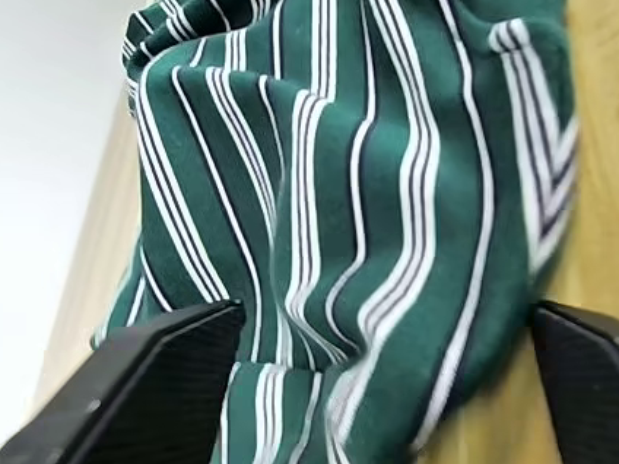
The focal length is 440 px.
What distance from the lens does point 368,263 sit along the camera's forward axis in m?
0.122

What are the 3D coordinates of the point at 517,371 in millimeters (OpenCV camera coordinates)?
(46, 31, 92)

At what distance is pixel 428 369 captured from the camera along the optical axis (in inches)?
3.71

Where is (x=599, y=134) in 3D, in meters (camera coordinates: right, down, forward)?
(0.066, -0.023, 0.095)

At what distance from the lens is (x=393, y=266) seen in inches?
4.53

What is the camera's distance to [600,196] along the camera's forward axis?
0.296 feet

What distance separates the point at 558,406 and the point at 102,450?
0.073 metres

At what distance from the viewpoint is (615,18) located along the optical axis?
10.0 cm

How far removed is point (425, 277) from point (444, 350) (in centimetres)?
1.9

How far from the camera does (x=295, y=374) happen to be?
0.451 ft

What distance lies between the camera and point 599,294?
0.084m

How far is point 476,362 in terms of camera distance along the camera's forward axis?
0.092m

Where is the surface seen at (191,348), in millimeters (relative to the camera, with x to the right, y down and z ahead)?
(-20, 21, 81)

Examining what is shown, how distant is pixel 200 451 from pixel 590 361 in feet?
0.230

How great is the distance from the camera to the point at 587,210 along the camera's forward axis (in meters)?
0.092
